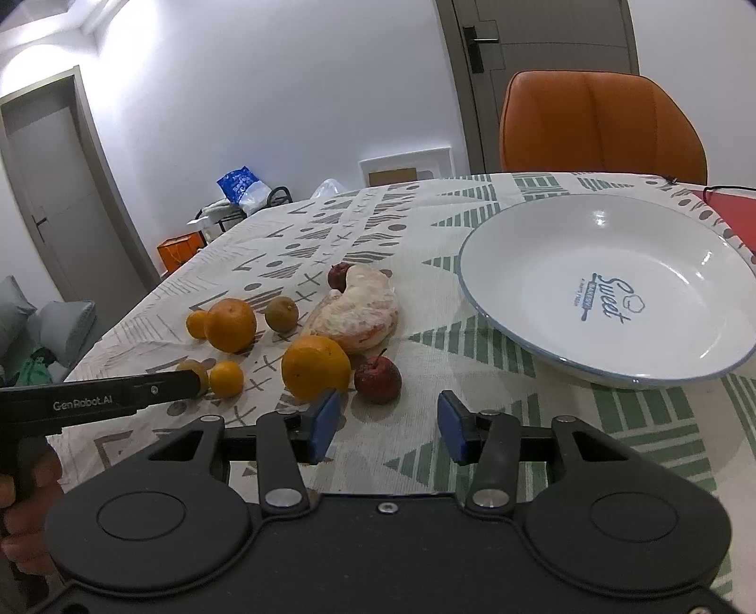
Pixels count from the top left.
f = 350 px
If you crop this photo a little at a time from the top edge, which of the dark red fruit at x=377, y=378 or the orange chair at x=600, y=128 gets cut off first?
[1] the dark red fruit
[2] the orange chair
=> 2
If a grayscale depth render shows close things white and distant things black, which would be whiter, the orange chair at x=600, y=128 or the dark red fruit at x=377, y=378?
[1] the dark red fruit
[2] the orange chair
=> 1
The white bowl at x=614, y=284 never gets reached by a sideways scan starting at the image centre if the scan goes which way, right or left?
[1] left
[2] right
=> 1
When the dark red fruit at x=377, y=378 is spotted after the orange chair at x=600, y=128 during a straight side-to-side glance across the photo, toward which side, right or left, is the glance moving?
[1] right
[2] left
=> 2
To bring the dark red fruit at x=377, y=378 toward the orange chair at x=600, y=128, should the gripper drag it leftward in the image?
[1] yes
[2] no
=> 2
